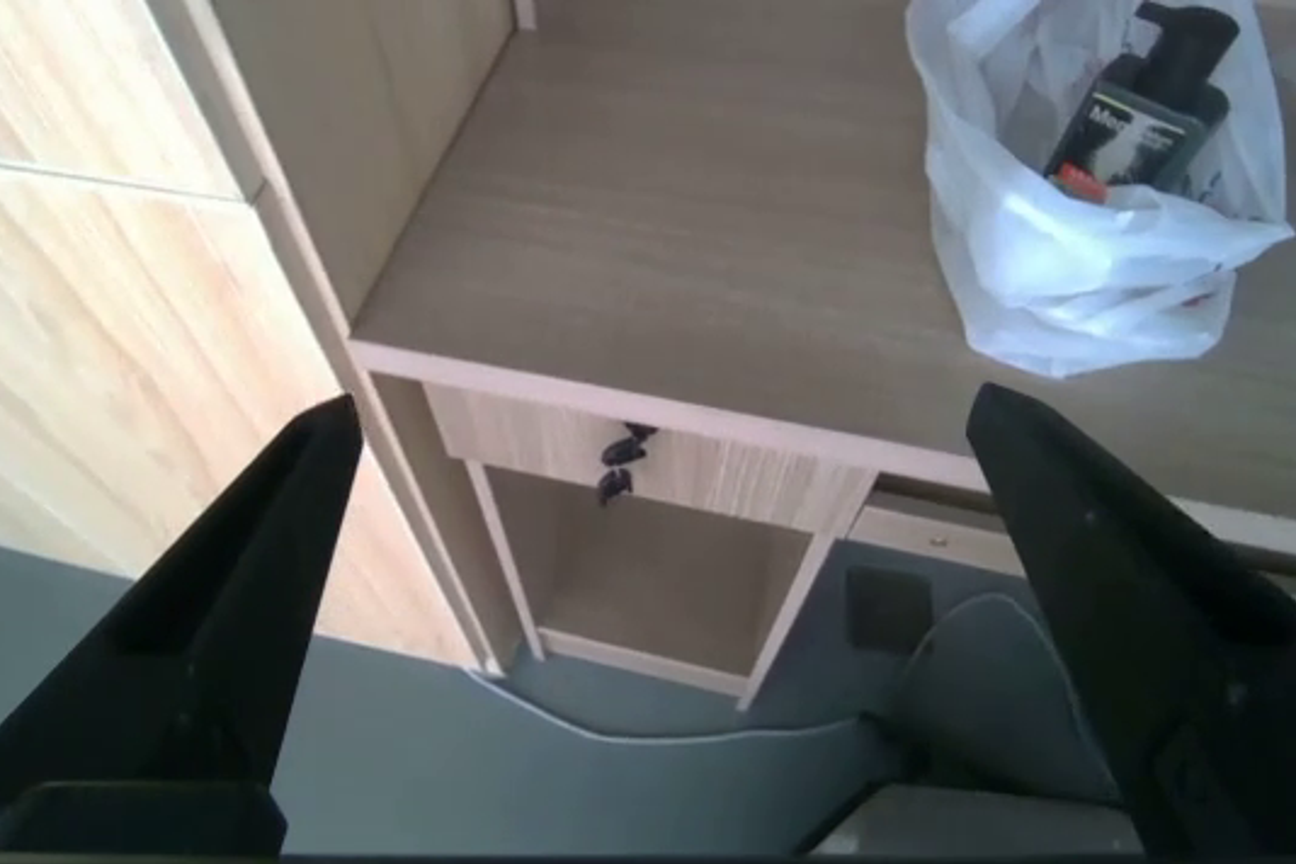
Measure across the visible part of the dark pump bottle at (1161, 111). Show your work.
Physical size ~ 5.6 cm
Edge pixels: (1101, 75), (1205, 138)
Apparent size = sqrt((1205 - 1101)**2 + (138 - 75)**2) = 122 px
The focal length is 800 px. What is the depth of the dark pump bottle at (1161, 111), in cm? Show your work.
Distance from the camera = focal length * physical size / apparent size = 800 * 5.6 / 122 = 36.7 cm
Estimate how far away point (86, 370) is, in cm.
50.6
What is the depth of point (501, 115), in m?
0.526
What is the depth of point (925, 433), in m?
0.401
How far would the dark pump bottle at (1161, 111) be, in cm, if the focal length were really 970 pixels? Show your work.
Distance from the camera = focal length * physical size / apparent size = 970 * 5.6 / 122 = 44.5 cm
